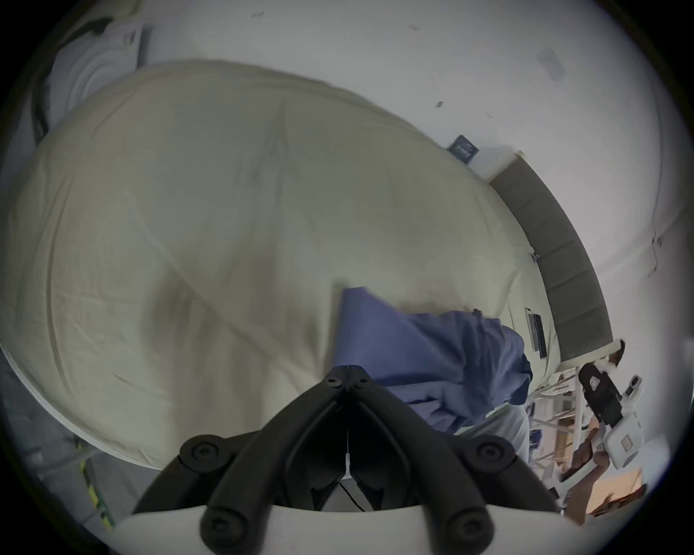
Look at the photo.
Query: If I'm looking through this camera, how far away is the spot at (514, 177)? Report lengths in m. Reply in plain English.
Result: The spot at (514, 177) sits 0.854 m from the camera.
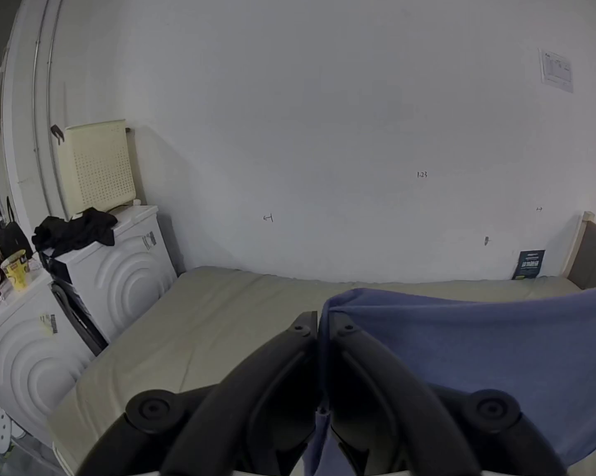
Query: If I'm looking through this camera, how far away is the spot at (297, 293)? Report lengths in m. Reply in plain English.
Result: The spot at (297, 293) sits 0.968 m from the camera.
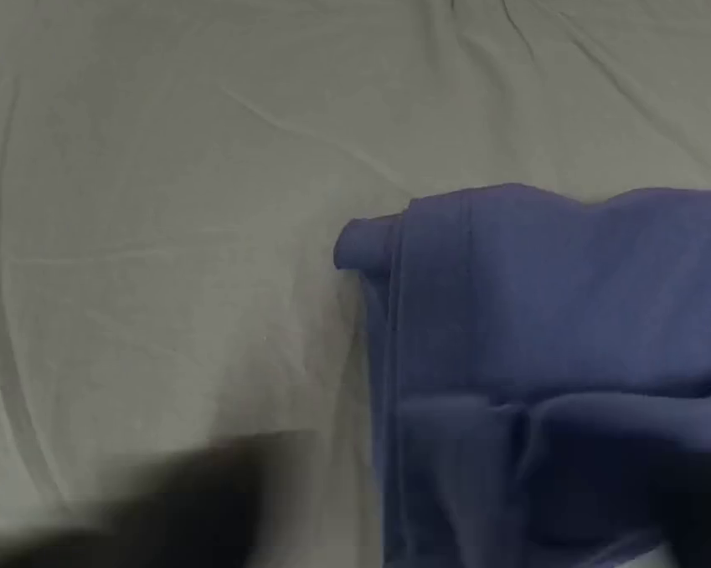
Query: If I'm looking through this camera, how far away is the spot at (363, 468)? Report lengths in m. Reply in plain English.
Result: The spot at (363, 468) sits 0.161 m from the camera.
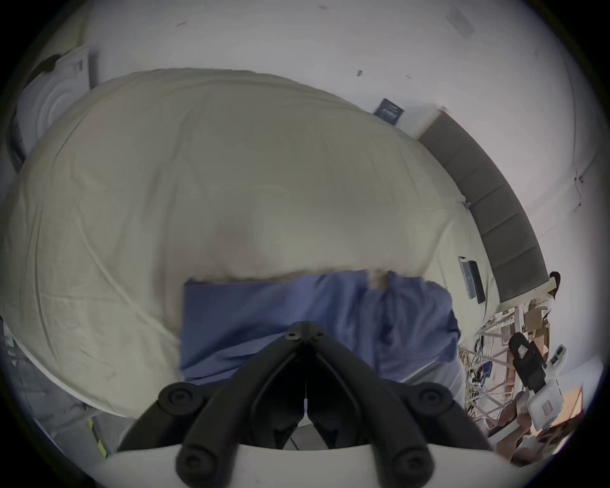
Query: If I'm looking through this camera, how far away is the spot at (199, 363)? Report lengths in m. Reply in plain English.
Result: The spot at (199, 363) sits 0.134 m from the camera.
